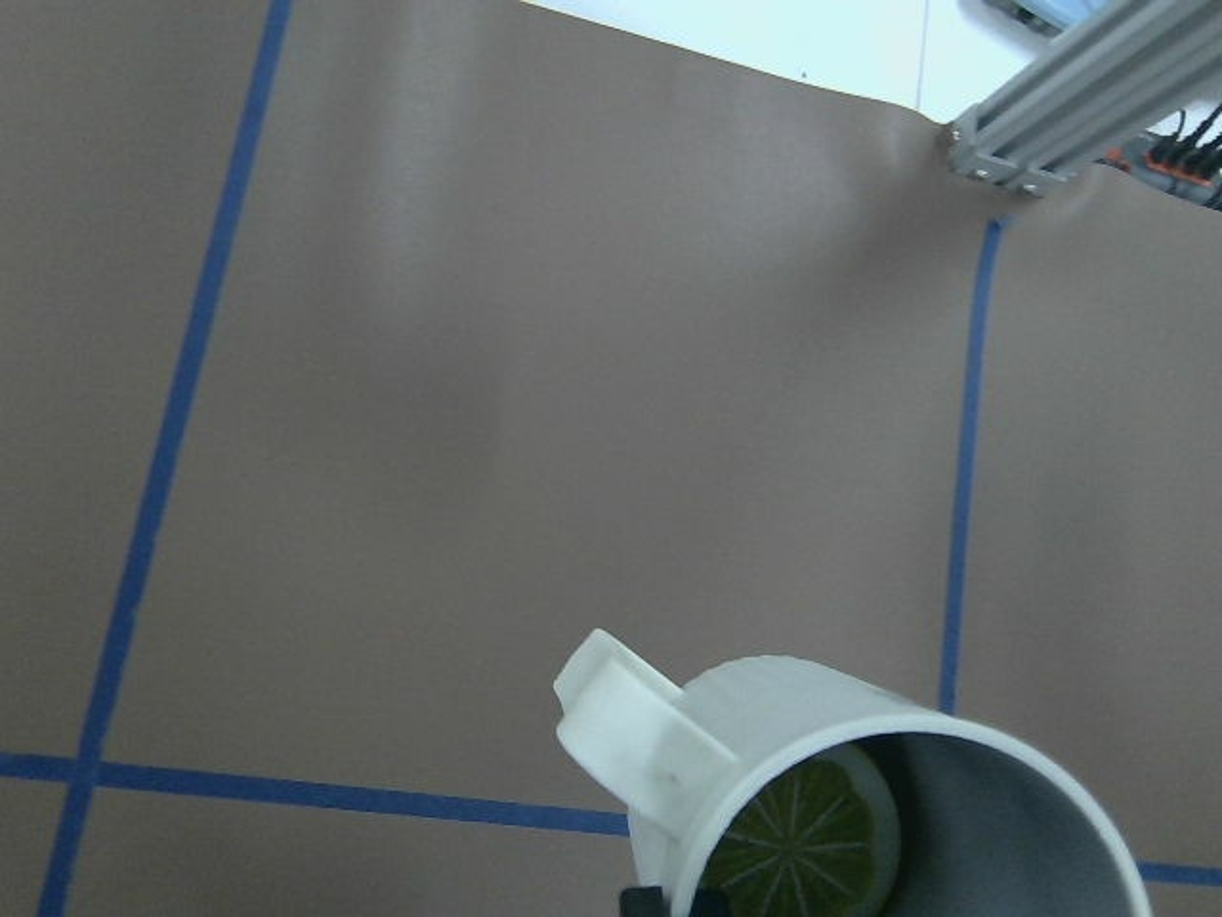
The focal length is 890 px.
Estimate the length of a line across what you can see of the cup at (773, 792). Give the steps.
Actual span ≈ 10.2 cm
Opposite edges: (581, 765), (1123, 842)
Span in the image = sqrt((1123 - 581)^2 + (842 - 765)^2) = 547 px
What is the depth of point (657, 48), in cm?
47.7
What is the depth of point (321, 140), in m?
0.427
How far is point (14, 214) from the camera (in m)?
0.390
